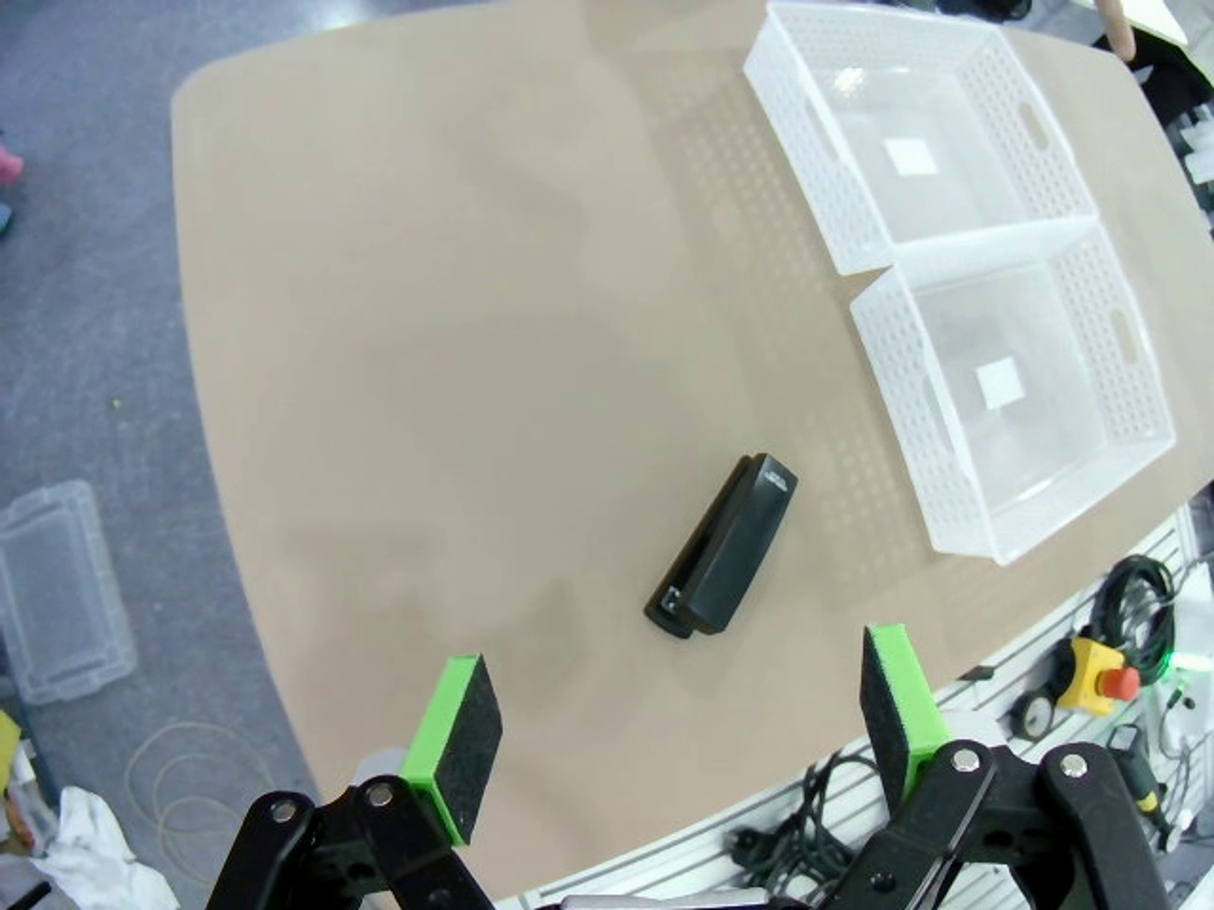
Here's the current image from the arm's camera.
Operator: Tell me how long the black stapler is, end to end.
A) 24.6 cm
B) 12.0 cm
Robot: B) 12.0 cm
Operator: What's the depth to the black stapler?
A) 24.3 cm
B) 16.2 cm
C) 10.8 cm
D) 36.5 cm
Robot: D) 36.5 cm
